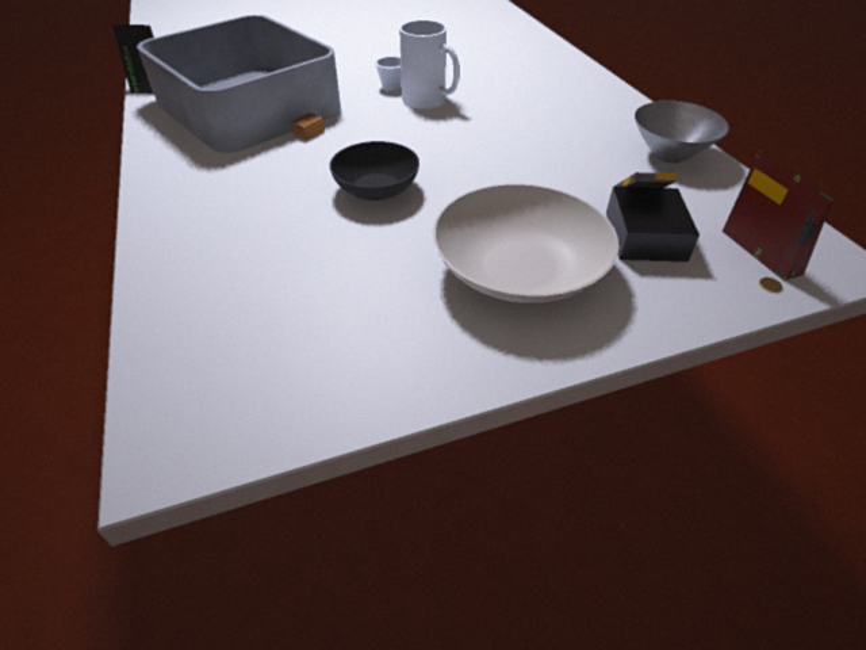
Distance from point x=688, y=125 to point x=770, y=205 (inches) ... 10.1 in
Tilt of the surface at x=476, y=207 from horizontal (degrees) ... 52°
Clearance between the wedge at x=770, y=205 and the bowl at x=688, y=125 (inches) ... 4.5 in
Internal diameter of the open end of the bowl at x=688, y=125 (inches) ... 4.7 in
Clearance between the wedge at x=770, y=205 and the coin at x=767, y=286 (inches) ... 0.3 in
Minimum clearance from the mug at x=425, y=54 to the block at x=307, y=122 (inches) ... 5.9 in
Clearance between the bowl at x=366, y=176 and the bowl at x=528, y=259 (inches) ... 3.1 in
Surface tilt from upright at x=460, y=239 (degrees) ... 52°
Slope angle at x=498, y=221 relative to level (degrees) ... 35°
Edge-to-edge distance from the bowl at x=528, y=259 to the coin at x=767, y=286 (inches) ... 6.6 in
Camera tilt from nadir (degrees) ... 44°
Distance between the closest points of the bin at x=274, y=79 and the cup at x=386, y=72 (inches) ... 3.1 in
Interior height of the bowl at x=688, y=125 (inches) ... 1.7 in
